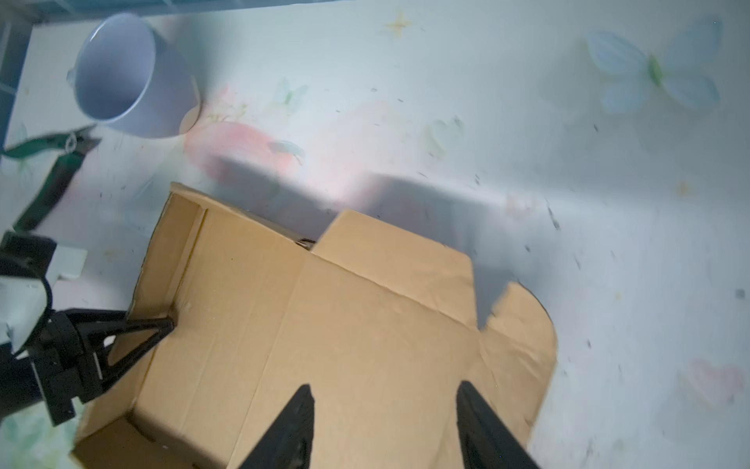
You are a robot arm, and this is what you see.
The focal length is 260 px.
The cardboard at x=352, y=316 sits fourteen centimetres from the gripper's fingertips.
